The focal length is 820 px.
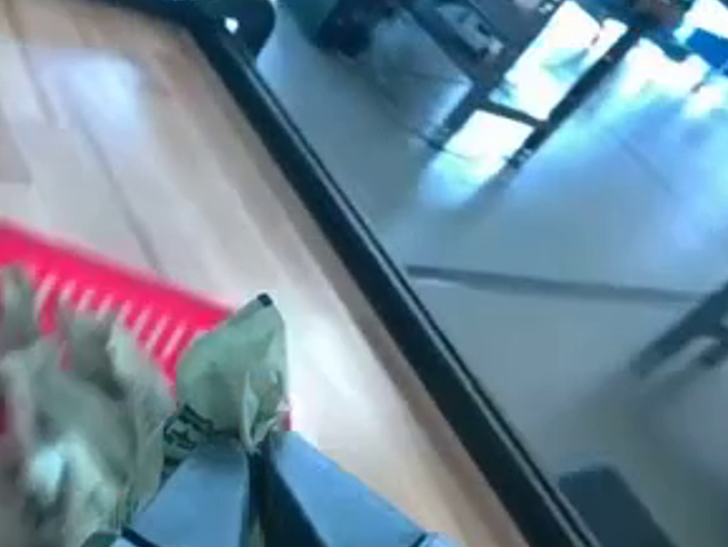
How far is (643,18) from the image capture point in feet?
11.523

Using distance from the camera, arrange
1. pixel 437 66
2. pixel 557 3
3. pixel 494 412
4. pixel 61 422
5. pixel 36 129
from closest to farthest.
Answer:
pixel 61 422
pixel 36 129
pixel 494 412
pixel 557 3
pixel 437 66

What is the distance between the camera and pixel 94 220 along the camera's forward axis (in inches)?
14.49

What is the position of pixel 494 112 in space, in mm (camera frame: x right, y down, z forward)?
(515, -658, 3628)

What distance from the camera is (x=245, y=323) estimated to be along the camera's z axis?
105 millimetres

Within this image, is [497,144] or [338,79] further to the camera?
[497,144]

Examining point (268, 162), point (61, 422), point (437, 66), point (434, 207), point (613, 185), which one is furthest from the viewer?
point (613, 185)

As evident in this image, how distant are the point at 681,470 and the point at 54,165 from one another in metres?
2.550

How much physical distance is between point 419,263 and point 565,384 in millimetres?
552

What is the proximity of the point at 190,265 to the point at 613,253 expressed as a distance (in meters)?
3.423

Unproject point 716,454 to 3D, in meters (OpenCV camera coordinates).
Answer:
(1.091, 0.581, 2.826)

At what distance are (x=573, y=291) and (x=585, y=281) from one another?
0.506ft

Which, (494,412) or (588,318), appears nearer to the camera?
(494,412)

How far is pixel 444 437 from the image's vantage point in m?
0.414

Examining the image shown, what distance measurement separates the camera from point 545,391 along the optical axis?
245.9 centimetres

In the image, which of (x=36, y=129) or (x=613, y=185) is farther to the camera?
(x=613, y=185)

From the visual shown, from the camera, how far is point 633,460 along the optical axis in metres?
2.468

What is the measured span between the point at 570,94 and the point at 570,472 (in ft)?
6.755

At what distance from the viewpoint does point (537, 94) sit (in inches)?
150.43

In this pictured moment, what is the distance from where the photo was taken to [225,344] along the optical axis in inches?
4.05

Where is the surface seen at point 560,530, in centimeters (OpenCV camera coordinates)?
(8.7, 11.7, 38.9)

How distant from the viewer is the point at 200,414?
102mm

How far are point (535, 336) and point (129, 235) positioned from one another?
94.66 inches
